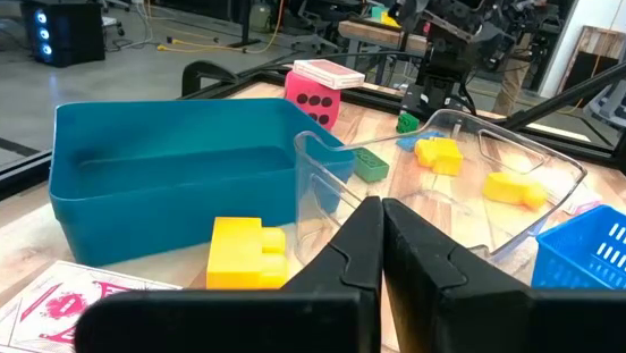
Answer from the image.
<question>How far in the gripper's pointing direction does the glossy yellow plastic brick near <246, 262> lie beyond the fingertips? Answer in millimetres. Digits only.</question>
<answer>129</answer>
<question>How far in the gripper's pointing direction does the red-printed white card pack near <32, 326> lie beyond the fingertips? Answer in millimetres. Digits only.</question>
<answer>66</answer>
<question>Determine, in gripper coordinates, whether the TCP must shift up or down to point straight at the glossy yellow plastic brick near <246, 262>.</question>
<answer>down</answer>
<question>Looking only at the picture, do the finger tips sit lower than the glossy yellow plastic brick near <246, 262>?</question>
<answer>no</answer>
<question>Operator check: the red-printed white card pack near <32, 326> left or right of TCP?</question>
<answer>left</answer>
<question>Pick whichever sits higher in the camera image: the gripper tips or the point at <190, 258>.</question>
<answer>the gripper tips</answer>
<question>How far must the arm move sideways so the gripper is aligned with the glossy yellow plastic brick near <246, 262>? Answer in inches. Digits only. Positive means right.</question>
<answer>-3.4</answer>
